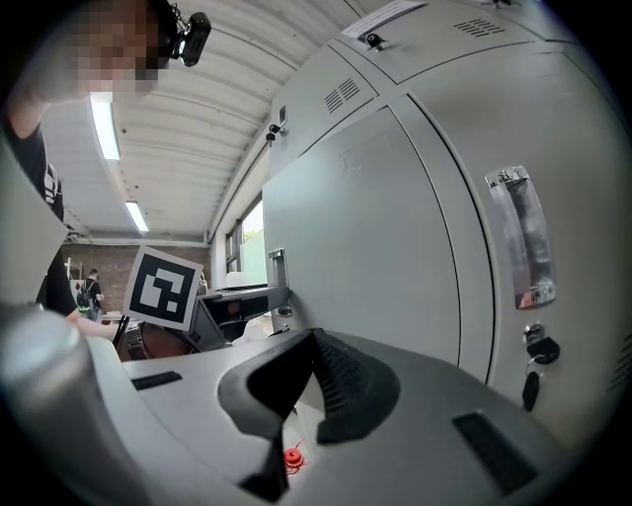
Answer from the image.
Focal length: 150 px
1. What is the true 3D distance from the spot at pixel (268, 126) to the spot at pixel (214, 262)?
roughly 2948 mm
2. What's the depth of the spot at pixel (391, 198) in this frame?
roughly 139 mm
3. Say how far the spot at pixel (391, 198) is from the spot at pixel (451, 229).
roughly 65 mm
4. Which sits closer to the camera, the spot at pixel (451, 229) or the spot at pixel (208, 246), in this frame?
the spot at pixel (451, 229)
